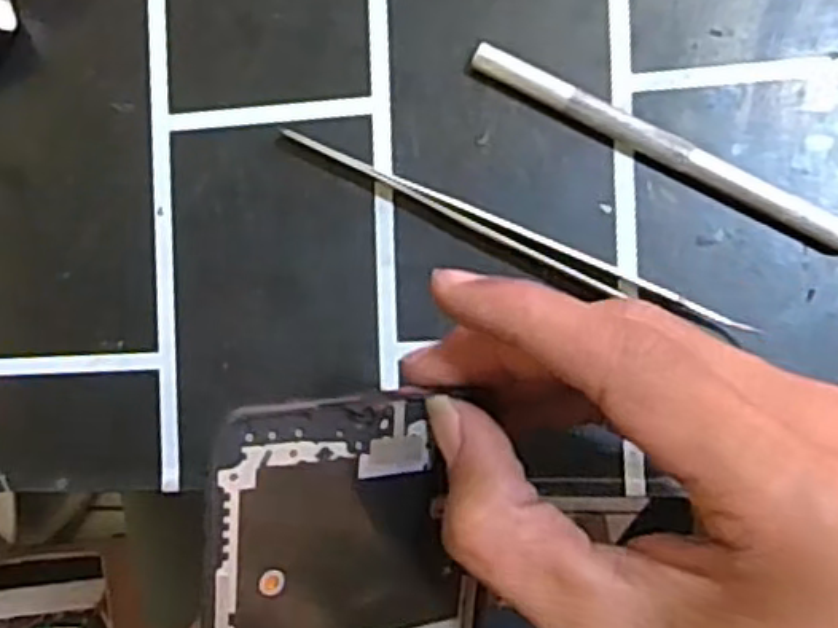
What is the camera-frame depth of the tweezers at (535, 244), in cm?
28.6
